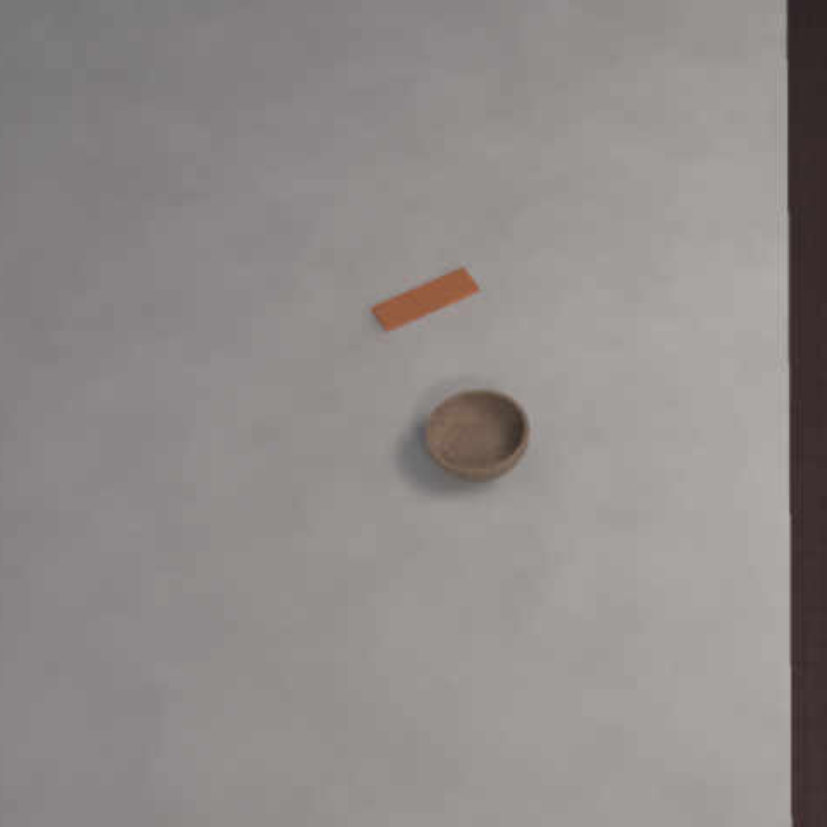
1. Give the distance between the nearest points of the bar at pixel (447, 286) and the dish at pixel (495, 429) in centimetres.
9
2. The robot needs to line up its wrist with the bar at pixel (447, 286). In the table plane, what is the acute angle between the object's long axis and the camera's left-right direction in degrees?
26
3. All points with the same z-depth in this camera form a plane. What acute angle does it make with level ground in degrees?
39
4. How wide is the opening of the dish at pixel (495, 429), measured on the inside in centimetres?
6
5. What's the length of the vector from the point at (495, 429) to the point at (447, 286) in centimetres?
13
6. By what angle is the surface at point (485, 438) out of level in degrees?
0
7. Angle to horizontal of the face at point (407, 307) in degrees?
1
